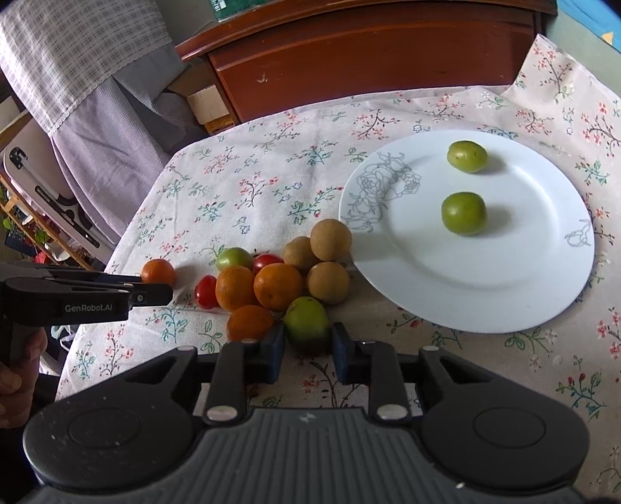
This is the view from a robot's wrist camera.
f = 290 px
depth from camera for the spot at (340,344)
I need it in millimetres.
110

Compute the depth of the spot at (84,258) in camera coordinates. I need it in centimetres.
73.5

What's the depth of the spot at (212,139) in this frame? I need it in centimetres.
40.6

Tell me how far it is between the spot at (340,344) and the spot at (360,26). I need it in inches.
13.4

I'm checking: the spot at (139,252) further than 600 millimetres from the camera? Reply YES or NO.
NO.

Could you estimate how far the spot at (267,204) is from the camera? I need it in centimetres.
27.0

